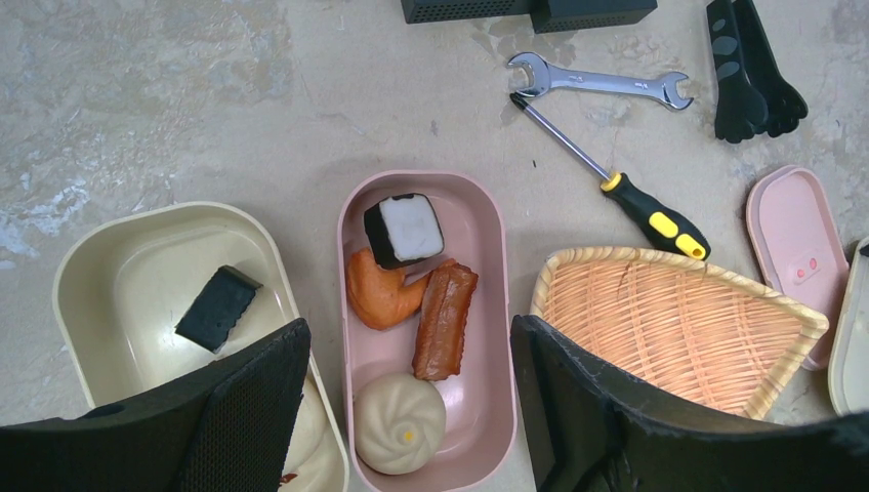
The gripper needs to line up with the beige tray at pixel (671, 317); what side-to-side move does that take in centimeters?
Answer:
right by 19 centimetres
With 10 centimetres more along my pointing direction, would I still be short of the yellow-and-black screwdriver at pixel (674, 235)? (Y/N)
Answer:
Y
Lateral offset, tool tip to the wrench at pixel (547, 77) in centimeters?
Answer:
right by 9 centimetres
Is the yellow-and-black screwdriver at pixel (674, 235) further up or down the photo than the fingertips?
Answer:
up
